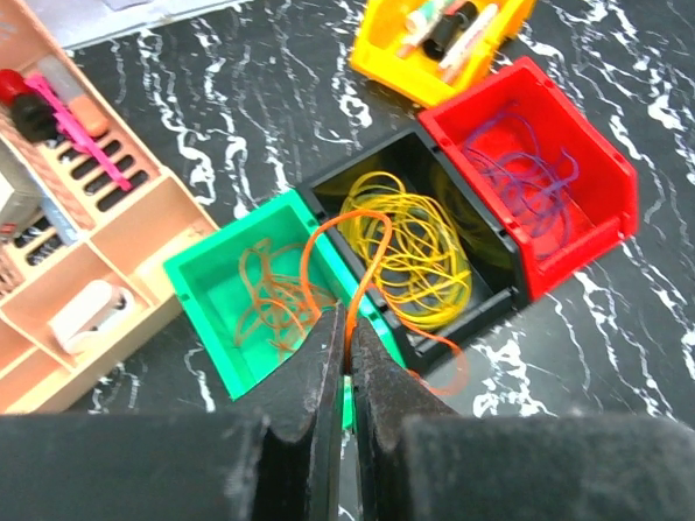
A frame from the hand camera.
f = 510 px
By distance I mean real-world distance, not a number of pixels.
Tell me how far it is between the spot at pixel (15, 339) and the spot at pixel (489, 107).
46.0 cm
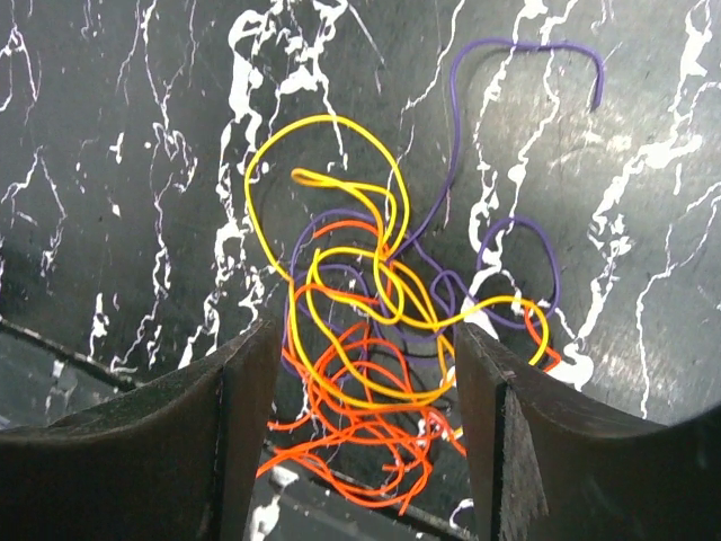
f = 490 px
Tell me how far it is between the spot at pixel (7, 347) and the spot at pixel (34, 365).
2.4 cm
